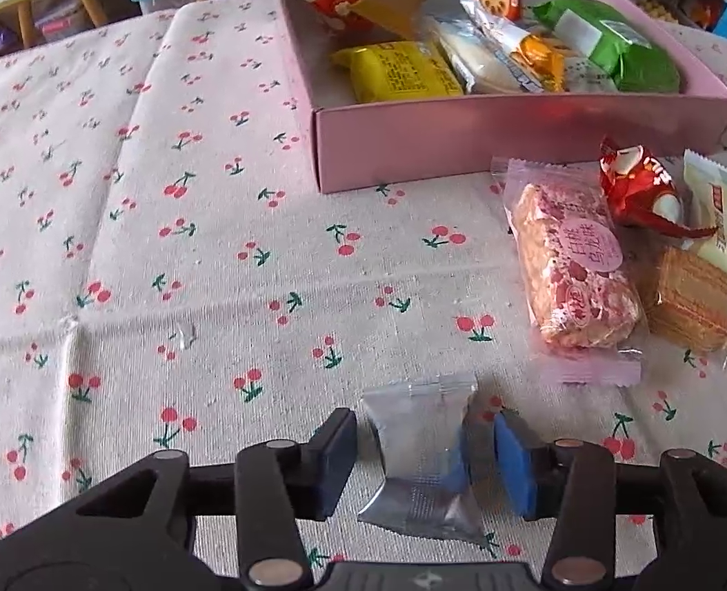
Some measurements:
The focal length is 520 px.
From where this photo was taken, how far away is the surface at (32, 378)? (in mm) 175 mm.
How far off is the surface at (60, 449) from whoever took this picture? (in mm) 159 mm.
What is the depth value of the surface at (301, 321)? (in mm) 189 mm.
